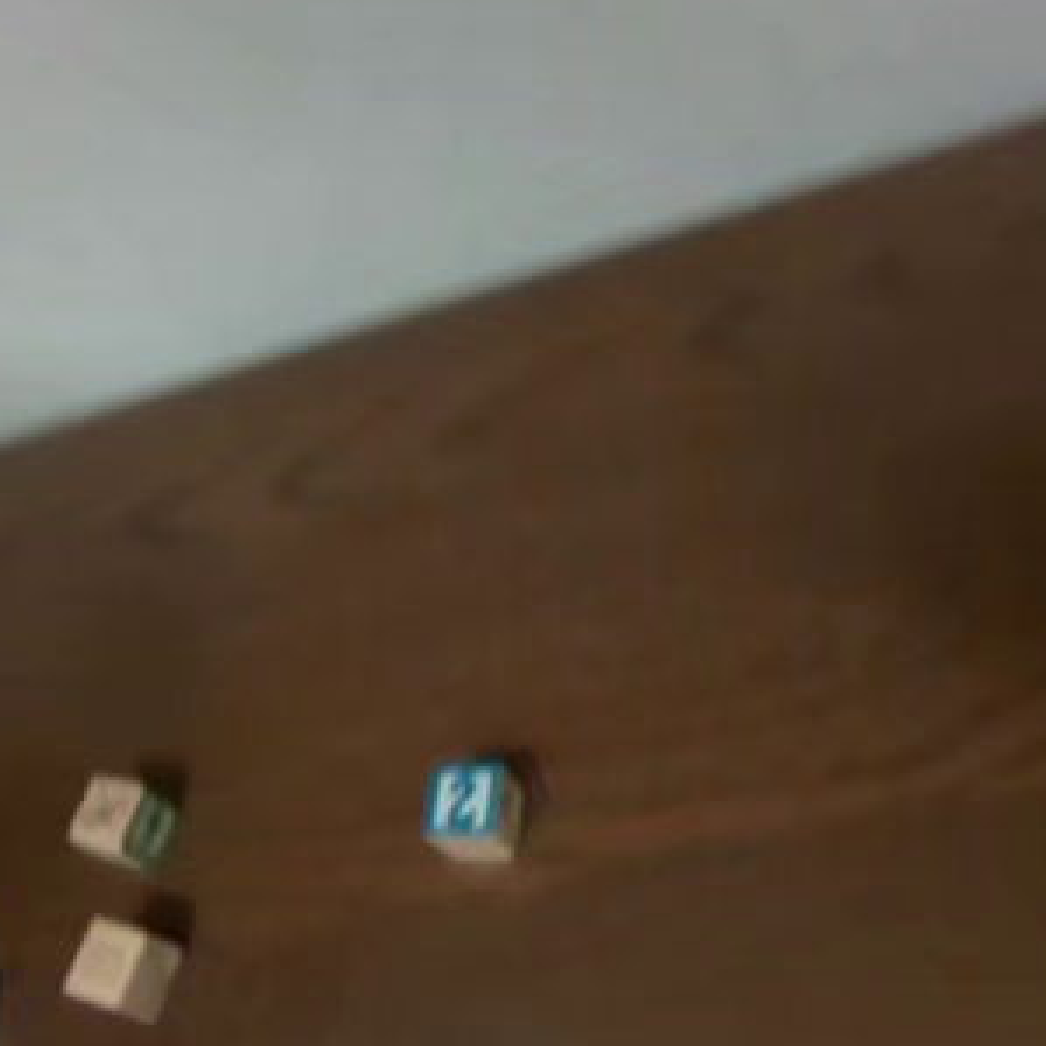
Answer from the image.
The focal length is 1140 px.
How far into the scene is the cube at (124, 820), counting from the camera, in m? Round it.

About 0.50 meters.

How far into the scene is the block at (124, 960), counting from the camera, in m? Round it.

About 0.46 meters.

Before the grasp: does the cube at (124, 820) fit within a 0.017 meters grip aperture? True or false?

False.

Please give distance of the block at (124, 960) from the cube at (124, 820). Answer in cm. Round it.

About 6 centimeters.

